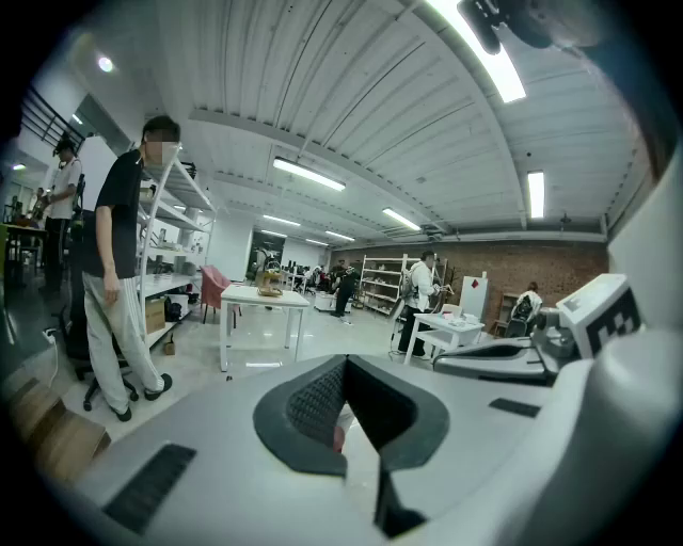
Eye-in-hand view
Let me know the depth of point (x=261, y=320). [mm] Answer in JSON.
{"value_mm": 2778}
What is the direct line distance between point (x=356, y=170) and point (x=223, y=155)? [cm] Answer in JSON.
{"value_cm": 257.9}
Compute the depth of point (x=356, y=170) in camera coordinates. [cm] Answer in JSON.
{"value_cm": 231.5}
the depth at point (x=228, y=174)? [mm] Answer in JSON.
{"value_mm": 2924}
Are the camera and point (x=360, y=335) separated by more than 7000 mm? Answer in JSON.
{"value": false}
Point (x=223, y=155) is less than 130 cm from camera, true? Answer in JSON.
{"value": false}
